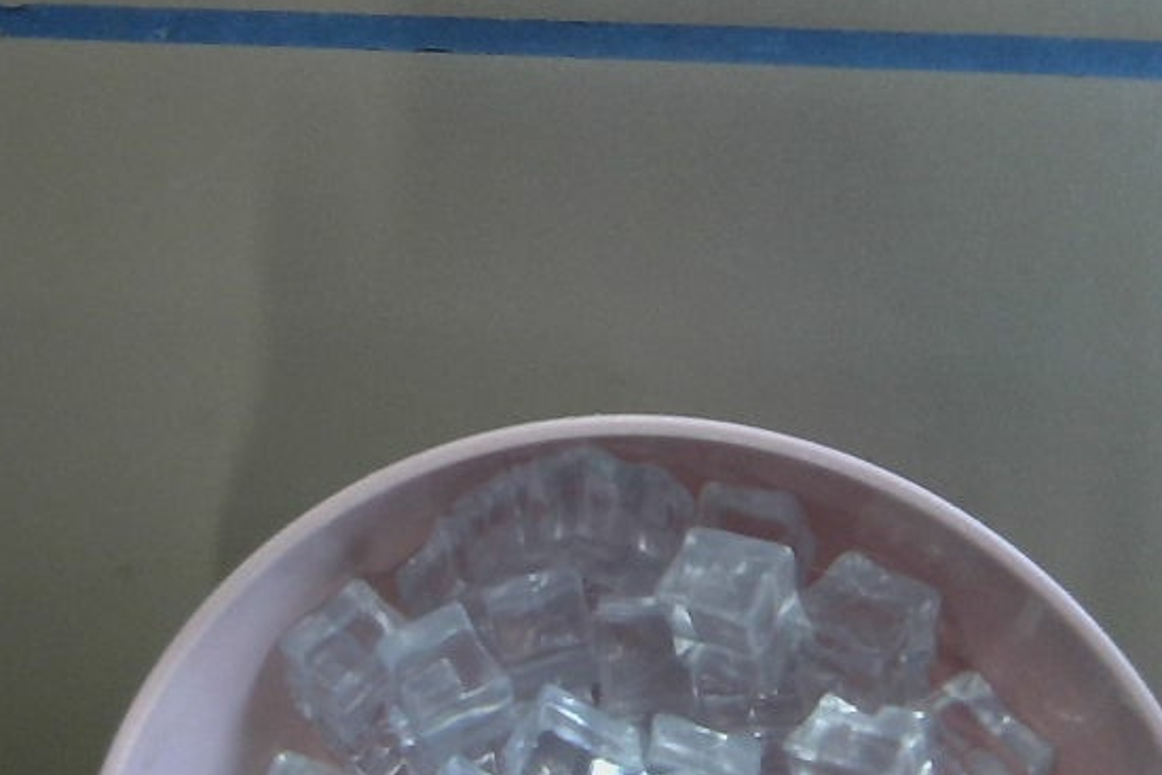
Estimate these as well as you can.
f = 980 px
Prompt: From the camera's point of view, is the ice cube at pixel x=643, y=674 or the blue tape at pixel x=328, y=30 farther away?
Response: The blue tape

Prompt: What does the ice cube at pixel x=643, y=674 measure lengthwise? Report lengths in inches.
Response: Approx. 1.0in

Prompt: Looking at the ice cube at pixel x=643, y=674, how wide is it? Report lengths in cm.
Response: Approx. 1.7cm

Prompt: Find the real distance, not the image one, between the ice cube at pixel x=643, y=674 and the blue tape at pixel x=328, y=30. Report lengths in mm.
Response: Approx. 187mm

